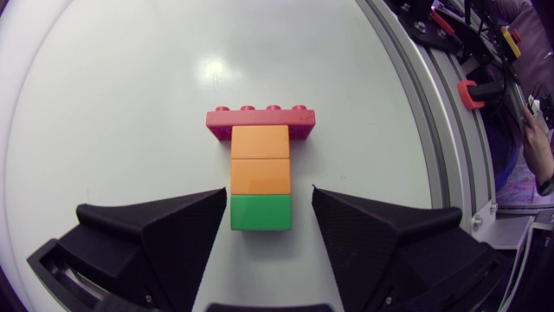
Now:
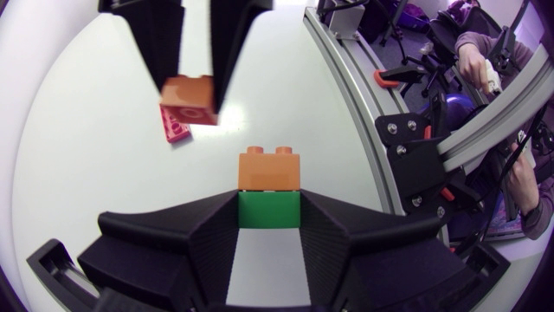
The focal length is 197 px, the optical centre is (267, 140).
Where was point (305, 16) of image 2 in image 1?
out of view
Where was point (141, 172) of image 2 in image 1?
[143, 11]
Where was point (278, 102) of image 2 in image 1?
out of view
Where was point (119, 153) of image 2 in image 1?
[128, 9]
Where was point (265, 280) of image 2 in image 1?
[235, 64]
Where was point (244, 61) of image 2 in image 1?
out of view
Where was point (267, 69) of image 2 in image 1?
out of view
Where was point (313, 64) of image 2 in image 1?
out of view
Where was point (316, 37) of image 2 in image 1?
out of view
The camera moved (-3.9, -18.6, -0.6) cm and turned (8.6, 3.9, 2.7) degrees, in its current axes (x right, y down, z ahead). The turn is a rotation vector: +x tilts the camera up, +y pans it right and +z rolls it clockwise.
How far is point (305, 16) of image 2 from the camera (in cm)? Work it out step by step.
Same point in image 1: out of view, so can't triangulate
Depth by eye ≈ 33.8 cm
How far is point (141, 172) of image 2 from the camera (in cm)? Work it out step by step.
Same point in image 1: (143, 11)
Lens distortion: too large to triangulate
Depth by eye ≈ 21.1 cm
